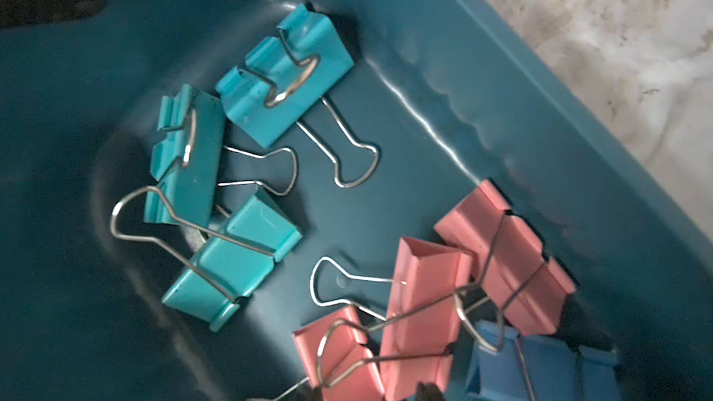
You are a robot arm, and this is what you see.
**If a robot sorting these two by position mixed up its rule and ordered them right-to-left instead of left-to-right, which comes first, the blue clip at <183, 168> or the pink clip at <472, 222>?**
the pink clip

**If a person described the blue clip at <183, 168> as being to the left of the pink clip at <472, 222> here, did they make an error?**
no

